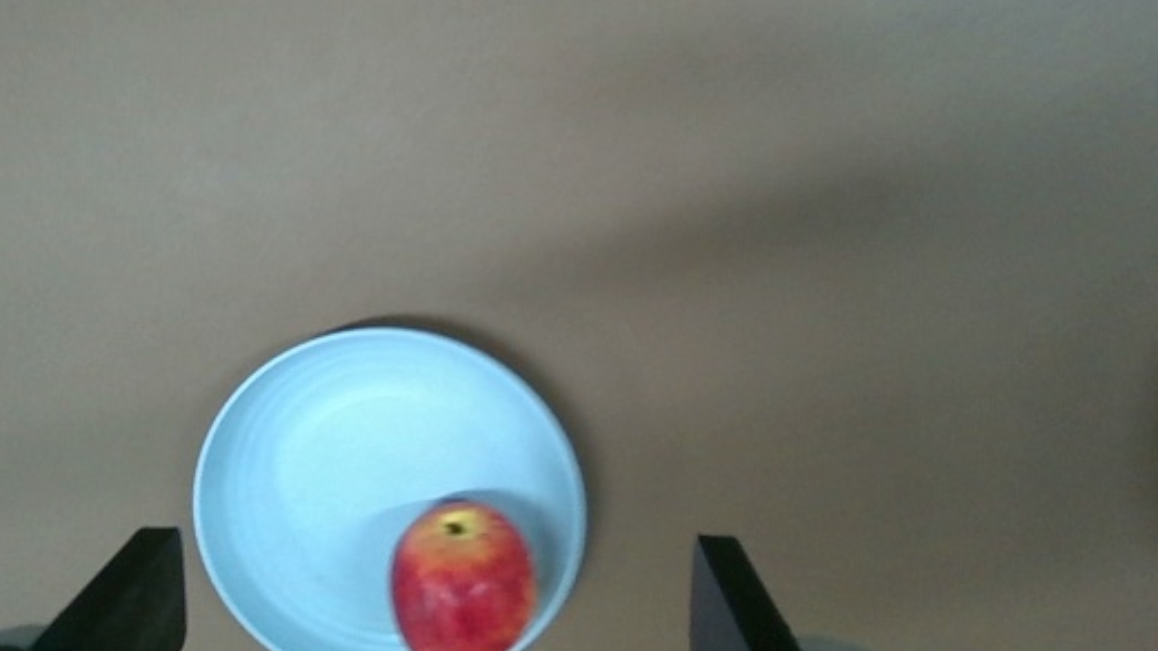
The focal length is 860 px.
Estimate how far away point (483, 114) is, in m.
0.421
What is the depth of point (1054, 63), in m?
0.402
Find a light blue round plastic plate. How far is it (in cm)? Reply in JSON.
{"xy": [365, 427], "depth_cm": 44.7}
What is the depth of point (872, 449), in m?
0.440
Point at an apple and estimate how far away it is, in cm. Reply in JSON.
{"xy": [465, 578], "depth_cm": 39.7}
